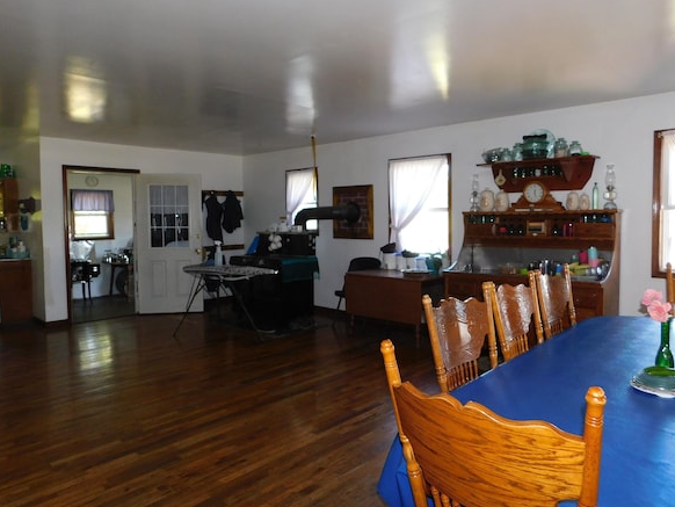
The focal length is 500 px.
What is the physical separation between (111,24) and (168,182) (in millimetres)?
4604

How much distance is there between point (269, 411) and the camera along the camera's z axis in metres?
3.56

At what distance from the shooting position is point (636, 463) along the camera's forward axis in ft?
3.87

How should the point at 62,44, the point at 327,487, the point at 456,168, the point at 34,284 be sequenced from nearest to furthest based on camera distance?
the point at 327,487 < the point at 62,44 < the point at 456,168 < the point at 34,284

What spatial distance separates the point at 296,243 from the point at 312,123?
1.88 m

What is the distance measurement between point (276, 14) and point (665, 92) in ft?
11.4

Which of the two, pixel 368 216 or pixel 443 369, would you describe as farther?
pixel 368 216

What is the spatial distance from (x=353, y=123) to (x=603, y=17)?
123 inches

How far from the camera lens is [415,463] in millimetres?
1112

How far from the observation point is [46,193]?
6375 mm

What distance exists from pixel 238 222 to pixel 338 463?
5.83m

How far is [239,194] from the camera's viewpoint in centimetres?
836

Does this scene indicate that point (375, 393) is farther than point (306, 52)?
Yes

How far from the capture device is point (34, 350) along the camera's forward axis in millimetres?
5314

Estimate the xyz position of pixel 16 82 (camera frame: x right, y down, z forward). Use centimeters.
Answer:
(-246, -131, 388)

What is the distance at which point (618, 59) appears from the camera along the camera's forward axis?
10.8 ft

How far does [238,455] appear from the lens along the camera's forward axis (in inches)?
115

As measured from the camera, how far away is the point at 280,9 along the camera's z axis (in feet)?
8.33

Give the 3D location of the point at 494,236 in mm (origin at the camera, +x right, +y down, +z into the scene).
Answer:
(1612, -179, 5109)

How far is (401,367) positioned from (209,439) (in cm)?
198

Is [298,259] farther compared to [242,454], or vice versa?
[298,259]

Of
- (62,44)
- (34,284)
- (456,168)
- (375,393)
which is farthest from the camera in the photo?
(34,284)

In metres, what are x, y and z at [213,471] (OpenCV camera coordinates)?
(-0.66, 1.17, 2.73)
